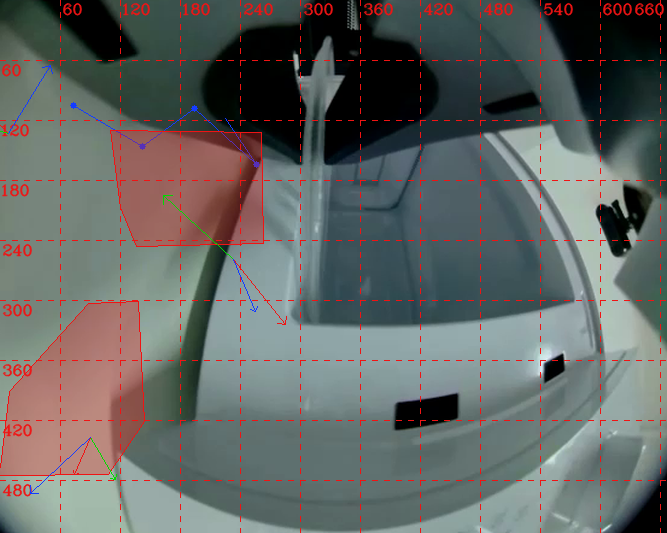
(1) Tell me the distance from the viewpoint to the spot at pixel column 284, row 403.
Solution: 55 mm
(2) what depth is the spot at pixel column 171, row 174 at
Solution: 57 mm
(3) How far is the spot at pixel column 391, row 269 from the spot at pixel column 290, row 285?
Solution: 303 mm
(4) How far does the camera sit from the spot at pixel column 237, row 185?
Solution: 105 mm
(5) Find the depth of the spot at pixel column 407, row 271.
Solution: 330 mm
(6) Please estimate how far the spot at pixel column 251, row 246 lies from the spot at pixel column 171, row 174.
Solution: 51 mm
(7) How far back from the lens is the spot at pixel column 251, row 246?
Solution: 73 mm
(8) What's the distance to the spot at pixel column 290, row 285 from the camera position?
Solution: 69 mm
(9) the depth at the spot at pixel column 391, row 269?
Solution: 343 mm
